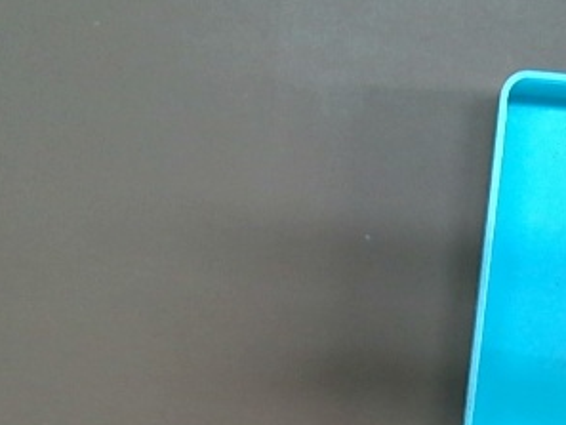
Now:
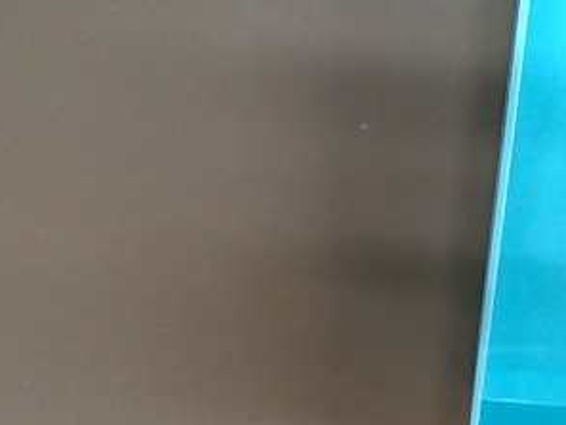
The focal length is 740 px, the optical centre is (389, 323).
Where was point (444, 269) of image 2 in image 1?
[433, 361]
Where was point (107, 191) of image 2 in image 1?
[144, 289]
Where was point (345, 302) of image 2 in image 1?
[346, 389]
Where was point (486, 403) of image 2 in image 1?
out of view
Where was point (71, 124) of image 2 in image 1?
[118, 232]
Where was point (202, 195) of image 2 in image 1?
[226, 293]
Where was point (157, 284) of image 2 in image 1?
[179, 372]
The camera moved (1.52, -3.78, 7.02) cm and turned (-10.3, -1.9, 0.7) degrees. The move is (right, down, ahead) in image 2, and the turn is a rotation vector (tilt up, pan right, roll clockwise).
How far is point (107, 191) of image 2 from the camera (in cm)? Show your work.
Match in image 1: (144, 289)
Lens distortion: small
With the camera's turn undone = (144, 289) rotated by (10.3, 1.9, -0.7) degrees = (164, 157)
Parallax in x = 164 - 107 = 57 px
Pixels from centre = 164 - 389 = -225 px
Depth = (focal length * move right - pixels from centre * move ahead) / parallax = (740 * 1.52 - (-225) * 7.02) / 57 = (1124.8 - (-1579.5)) / 57 = 2704.3 / 57 = 47.4 cm
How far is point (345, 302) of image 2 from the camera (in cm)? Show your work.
Match in image 1: (346, 389)
Lens distortion: small
With the camera's turn undone = (346, 389) rotated by (10.3, 1.9, -0.7) degrees = (371, 256)
Parallax in y = 256 - 302 = -46 px
Pixels from centre = 256 - 323 = -67 px
Depth = (focal length * move down - pixels from centre * move ahead) / parallax = (740 * (-3.78) - (-67) * 7.02) / (-46) = (-2797.2 - (-470.34)) / (-46) = -2326.86 / (-46) = 50.6 cm
